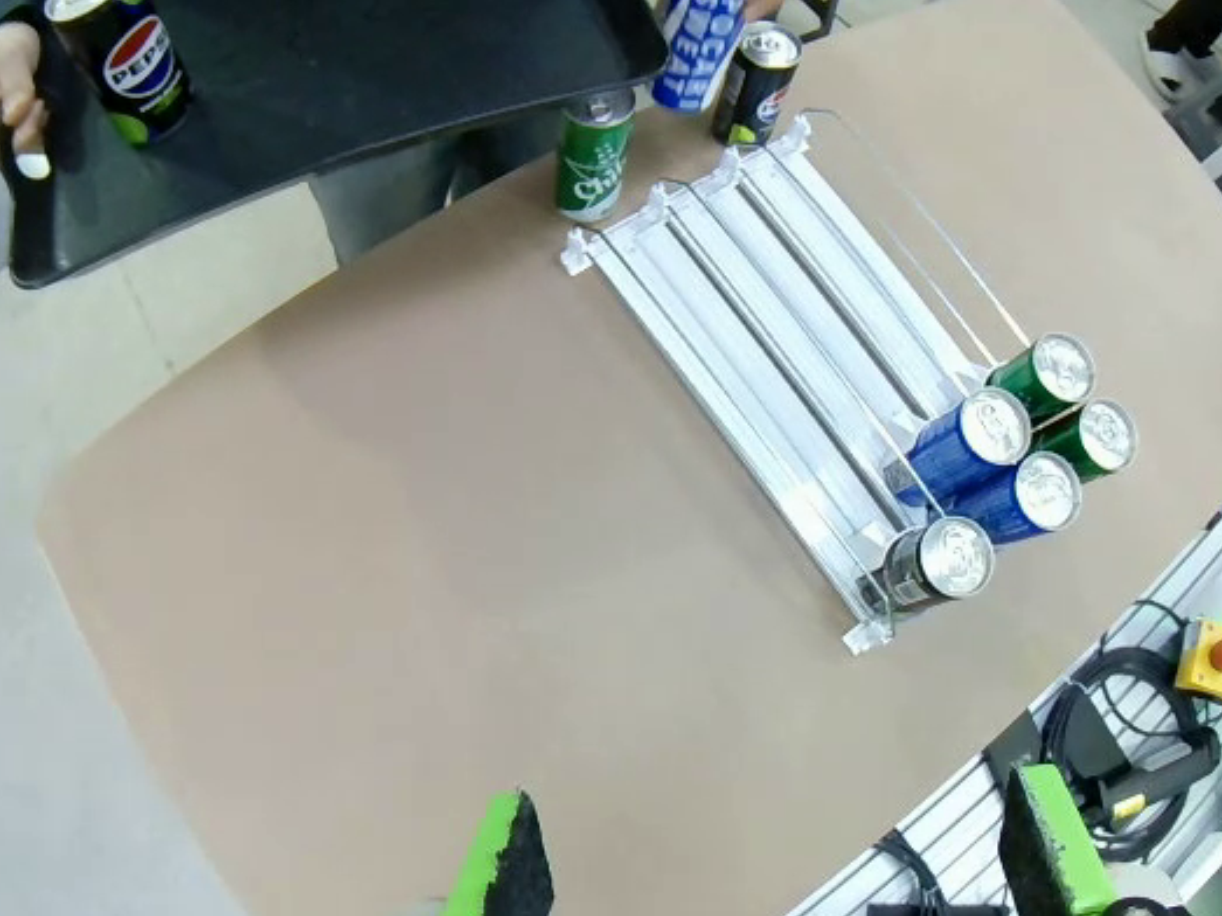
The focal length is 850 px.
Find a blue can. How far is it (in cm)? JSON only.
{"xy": [977, 438], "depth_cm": 51.3}
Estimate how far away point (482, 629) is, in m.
0.576
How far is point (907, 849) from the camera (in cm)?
74.1
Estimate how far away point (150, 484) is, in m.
0.539
